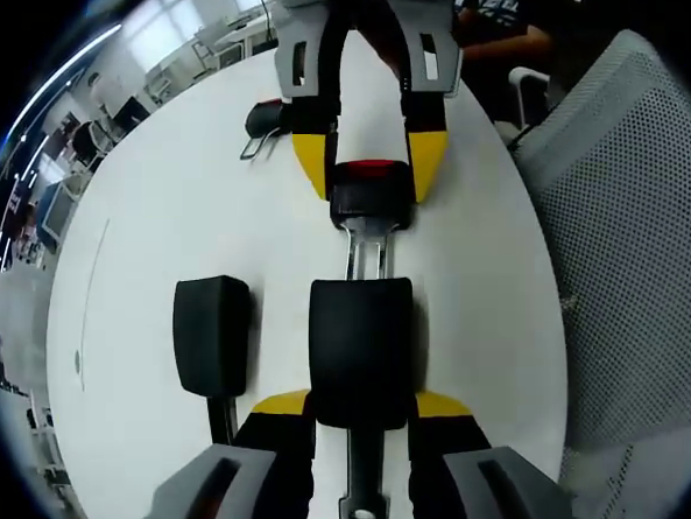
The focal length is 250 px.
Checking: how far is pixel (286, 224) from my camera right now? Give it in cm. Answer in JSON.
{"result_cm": 17.0}
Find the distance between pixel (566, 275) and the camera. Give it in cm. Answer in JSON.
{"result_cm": 13.0}
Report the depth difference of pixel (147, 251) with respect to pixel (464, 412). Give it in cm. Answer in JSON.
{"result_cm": 12.6}
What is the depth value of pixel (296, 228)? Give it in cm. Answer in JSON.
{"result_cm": 16.7}
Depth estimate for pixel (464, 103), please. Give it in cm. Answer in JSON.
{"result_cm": 19.5}
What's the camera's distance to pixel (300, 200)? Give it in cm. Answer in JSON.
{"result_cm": 17.6}
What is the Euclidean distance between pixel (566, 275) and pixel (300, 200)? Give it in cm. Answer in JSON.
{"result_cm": 21.2}
